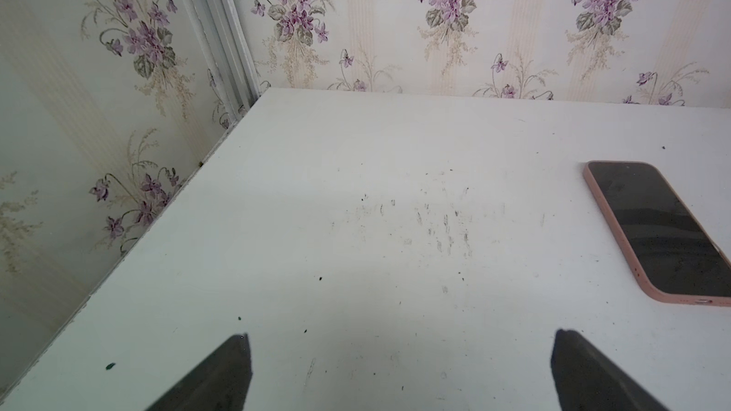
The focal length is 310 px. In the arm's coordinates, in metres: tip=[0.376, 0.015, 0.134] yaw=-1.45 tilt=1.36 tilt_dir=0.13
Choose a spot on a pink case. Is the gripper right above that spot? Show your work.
Pink case: pixel (666, 234)
Spot straight below the gripper: below the image
Gap right in the image ~ 0.227 m
Gap up in the image ~ 0.136 m
Image right, in the arm's axes = (cos(yaw), sin(yaw)) = (cos(-1.45), sin(-1.45)) = (0.121, -0.993)
Image up, in the arm's axes = (-sin(yaw), cos(yaw)) = (0.993, 0.121)
Move = gap right * image right + gap up * image up = 0.227 * (0.121, -0.993) + 0.136 * (0.993, 0.121) = (0.163, -0.209) m
Goal = tip + move = (0.376, 0.015) + (0.163, -0.209) = (0.539, -0.194) m
Distance to move = sqrt(0.163**2 + (-0.209)**2) = 0.265 m
Lined up (within 0.02 m)? 0.265 >= 0.02, so no
